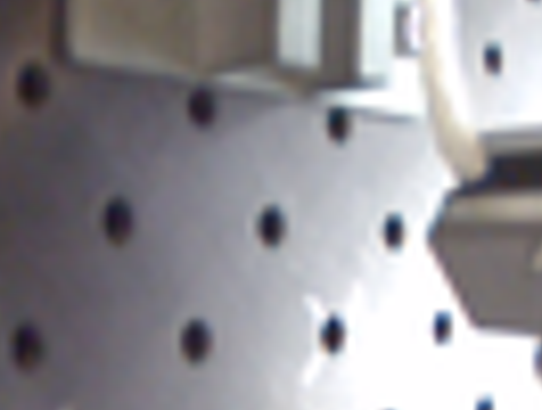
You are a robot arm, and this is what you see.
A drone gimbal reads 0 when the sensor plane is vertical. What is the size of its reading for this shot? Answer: 54 deg
